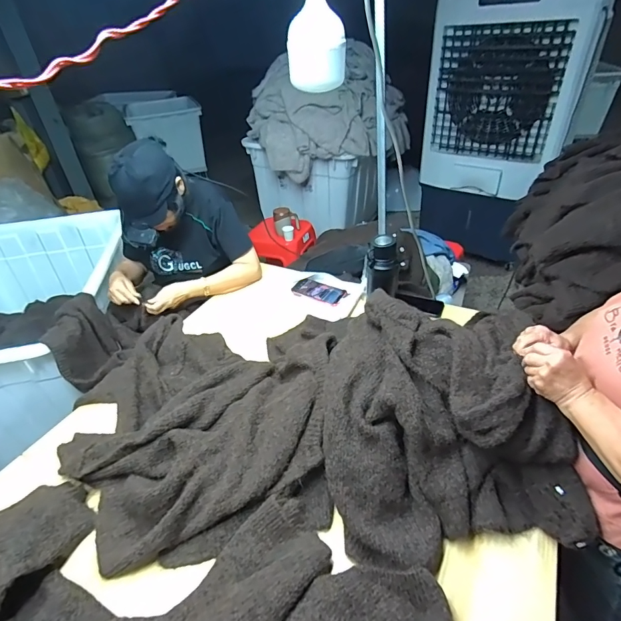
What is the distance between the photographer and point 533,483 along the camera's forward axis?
0.645m

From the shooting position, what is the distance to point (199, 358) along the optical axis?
0.914 meters

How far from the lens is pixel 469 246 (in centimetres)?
240.1

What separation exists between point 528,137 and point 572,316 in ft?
4.830

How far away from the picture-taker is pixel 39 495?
2.321ft

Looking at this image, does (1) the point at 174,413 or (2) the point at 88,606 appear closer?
(2) the point at 88,606

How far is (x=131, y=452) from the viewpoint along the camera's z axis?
72.5 cm

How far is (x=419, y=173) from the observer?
255.0 cm

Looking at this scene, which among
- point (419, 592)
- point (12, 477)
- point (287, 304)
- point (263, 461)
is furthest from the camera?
point (287, 304)

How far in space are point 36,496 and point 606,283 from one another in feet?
4.040

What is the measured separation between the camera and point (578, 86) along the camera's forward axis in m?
1.786

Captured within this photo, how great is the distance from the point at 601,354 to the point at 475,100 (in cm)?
189.4

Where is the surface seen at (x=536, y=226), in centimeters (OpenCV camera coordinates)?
(63.3, -23.5, 109.6)

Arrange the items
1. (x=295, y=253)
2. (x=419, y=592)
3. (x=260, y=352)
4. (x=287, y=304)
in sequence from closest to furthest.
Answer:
1. (x=419, y=592)
2. (x=260, y=352)
3. (x=287, y=304)
4. (x=295, y=253)

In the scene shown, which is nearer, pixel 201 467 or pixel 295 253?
pixel 201 467

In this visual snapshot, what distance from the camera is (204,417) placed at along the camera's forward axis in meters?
0.791

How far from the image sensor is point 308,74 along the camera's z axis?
846mm

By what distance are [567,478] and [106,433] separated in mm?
877

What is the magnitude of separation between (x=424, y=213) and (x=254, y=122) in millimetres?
1217

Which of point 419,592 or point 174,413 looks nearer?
point 419,592

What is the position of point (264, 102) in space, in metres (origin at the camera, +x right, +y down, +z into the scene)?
(-0.248, -1.134, 2.133)

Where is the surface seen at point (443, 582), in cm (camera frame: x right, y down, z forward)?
(20.2, 41.2, 59.4)

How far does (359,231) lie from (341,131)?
36.21 inches
